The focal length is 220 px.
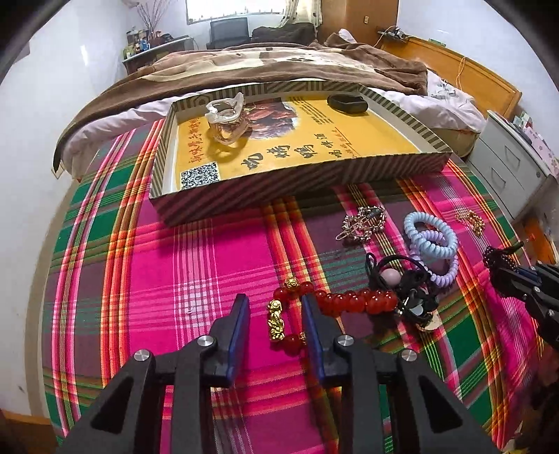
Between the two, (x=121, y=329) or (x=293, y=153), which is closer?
(x=121, y=329)

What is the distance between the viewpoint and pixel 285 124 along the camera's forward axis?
237mm

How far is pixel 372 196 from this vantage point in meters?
0.178

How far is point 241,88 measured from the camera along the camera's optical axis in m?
0.265

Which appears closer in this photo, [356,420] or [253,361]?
[356,420]

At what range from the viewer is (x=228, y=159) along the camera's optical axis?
200mm

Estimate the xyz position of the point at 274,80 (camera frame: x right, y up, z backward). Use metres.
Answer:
(-0.007, 0.505, -0.522)

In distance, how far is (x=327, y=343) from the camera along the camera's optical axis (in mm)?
77

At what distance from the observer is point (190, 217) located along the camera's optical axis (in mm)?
156

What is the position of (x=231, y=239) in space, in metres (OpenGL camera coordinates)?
(-0.033, 0.004, -0.154)

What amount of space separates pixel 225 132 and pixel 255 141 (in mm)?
36

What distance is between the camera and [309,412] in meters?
0.092

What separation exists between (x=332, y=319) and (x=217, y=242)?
98 mm

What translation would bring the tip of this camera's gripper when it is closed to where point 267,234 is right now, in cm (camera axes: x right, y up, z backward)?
(-0.7, 4.2, -2.6)

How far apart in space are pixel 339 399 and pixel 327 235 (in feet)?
0.370

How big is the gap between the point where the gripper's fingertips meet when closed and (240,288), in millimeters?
24

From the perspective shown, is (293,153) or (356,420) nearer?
(356,420)

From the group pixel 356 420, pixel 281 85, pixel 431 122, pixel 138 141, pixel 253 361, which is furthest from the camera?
pixel 431 122

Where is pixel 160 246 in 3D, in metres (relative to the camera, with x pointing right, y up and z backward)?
(-0.092, -0.001, -0.151)

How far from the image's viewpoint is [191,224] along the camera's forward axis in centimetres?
16.1

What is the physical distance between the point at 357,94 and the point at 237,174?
0.307m

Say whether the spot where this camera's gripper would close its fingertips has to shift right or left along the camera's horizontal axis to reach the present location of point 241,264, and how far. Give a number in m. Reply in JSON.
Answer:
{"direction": "left", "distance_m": 0.023}

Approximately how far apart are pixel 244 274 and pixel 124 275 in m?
0.098

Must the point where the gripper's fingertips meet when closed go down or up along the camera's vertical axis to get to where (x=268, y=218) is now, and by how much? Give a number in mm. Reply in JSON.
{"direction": "up", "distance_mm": 55}

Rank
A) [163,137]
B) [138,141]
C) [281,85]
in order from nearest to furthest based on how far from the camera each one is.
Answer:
[163,137], [138,141], [281,85]

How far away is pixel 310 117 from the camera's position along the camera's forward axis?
252 millimetres

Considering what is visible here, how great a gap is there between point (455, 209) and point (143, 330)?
0.308 m
